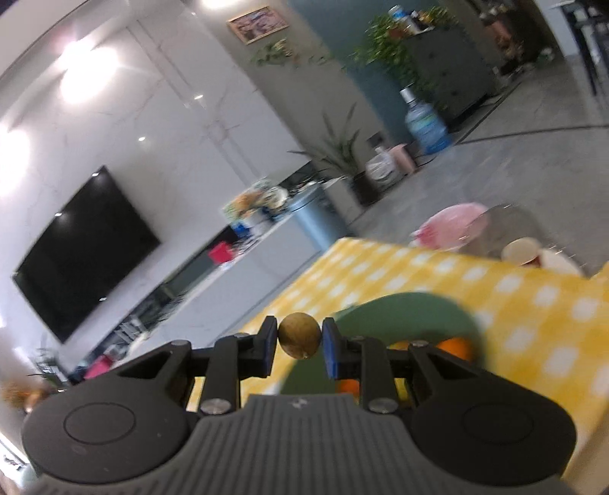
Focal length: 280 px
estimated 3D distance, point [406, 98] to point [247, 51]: 129 centimetres
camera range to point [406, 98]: 190 centimetres
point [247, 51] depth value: 172 centimetres
